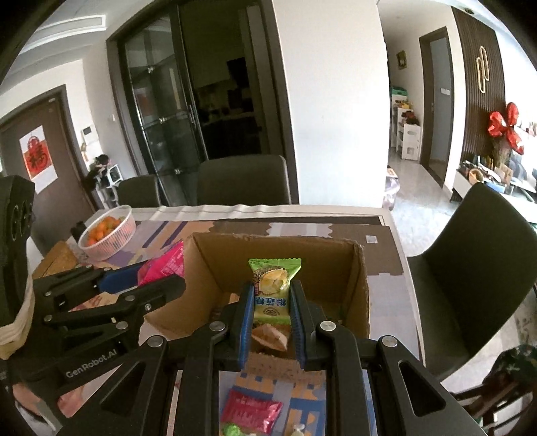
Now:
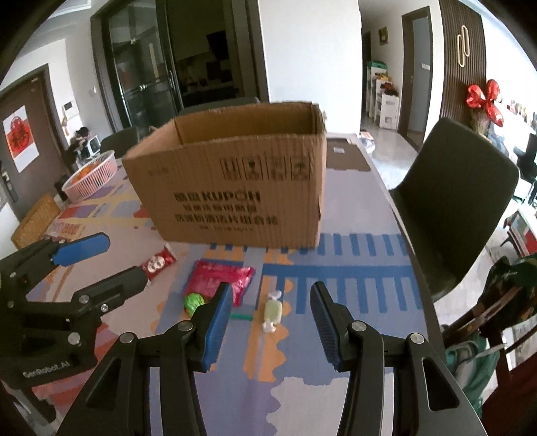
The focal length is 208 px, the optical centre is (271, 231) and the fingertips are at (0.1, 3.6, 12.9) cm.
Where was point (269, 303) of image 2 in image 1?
[293, 433]
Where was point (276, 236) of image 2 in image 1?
[303, 371]
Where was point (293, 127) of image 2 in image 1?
[332, 264]
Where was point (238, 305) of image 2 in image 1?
[268, 433]
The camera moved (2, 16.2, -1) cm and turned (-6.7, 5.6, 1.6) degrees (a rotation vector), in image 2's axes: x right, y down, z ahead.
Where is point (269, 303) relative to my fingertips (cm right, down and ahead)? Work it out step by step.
In image 1: (293, 433)
Lens distortion: too large to triangulate
Depth ~ 20.5 cm
Right of the camera ~ -0.3 cm
Down from the camera ~ 7.4 cm
From the fingertips = (right, down, depth) - fingertips = (-0.3, 7.4, 20.5) - (0.1, 3.6, 12.9) = (-0.4, 3.8, 7.6) cm
Would closing now pinch that exact spot? no
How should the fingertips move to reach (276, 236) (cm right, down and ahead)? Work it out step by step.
In image 1: (303, 371)
Lens distortion: too large to triangulate
Depth ~ 24.8 cm
Right of the camera = (x - centre x) * depth / focal length = (276 - 271) * 24.8 / 208 = 0.6 cm
Down from the camera = (y - centre y) * depth / focal length = (236 - 231) * 24.8 / 208 = 0.6 cm
From the fingertips = (right, down, depth) - fingertips = (0.6, 0.6, 24.8) - (0.1, 3.6, 12.9) = (0.5, -3.0, 11.9) cm
Would closing now pinch that exact spot? no
